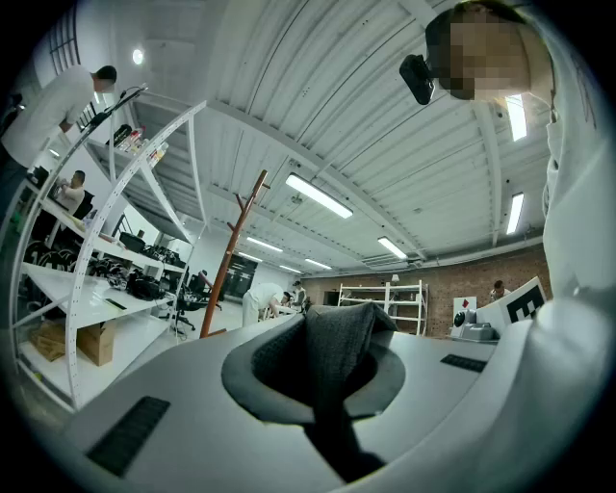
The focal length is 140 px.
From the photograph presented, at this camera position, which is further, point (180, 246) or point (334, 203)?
point (180, 246)

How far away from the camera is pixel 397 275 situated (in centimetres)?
382.4

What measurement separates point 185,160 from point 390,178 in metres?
2.464

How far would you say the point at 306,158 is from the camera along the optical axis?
168.7 cm

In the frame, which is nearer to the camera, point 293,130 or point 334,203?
point 293,130

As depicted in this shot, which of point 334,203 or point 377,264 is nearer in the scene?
point 334,203

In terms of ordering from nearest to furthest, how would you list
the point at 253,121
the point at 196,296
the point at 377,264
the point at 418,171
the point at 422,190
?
the point at 253,121
the point at 418,171
the point at 422,190
the point at 196,296
the point at 377,264

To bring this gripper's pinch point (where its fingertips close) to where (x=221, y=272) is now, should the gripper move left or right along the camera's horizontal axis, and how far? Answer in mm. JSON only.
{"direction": "left", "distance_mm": 373}

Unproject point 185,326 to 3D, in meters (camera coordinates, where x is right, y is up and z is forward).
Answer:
(-2.239, -1.498, 1.987)

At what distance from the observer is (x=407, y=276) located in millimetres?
3976

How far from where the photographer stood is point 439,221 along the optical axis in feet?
7.710

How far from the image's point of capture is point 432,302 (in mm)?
3134

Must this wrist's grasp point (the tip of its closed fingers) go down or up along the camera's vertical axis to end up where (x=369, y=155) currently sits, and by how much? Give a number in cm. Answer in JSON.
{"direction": "up", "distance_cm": 122.6}

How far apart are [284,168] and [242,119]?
0.974 m

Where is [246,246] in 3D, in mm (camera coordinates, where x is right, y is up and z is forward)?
(-2253, -27, 5165)

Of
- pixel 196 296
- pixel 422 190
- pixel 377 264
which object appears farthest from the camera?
pixel 377 264

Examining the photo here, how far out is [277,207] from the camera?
10.534 feet

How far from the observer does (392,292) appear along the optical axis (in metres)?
3.983

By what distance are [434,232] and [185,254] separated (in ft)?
25.986

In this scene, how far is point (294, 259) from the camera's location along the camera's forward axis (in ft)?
17.854

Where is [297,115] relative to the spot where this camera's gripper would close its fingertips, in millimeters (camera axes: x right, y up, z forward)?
(-120, 1561, 1237)

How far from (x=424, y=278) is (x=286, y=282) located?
4.775 m

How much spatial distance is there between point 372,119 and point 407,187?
3.915 ft

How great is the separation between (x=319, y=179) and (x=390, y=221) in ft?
5.105

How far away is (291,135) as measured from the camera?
160.7cm

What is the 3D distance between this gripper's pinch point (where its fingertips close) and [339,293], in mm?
5669

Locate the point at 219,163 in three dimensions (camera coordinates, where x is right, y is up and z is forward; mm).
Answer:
(-1576, 1480, 2183)
